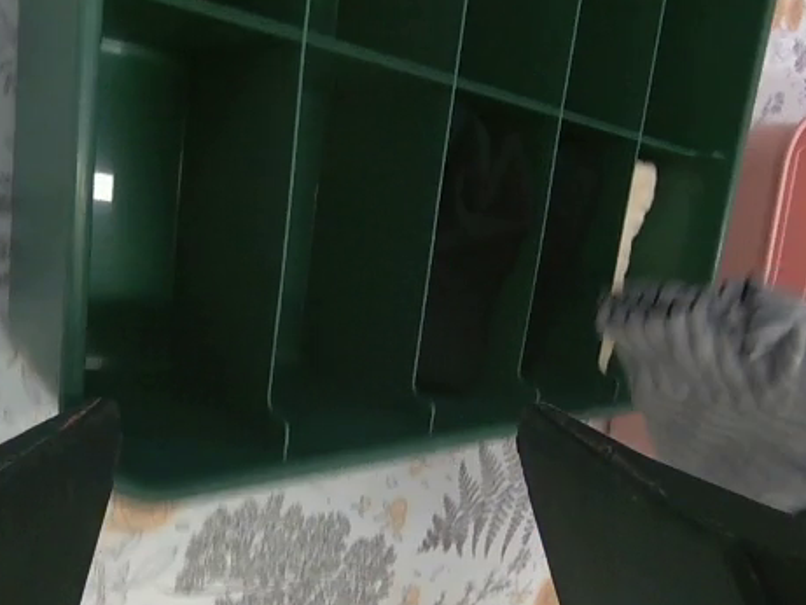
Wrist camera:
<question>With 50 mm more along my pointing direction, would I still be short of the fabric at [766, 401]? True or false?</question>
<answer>false</answer>
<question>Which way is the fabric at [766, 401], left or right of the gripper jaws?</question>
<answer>right</answer>
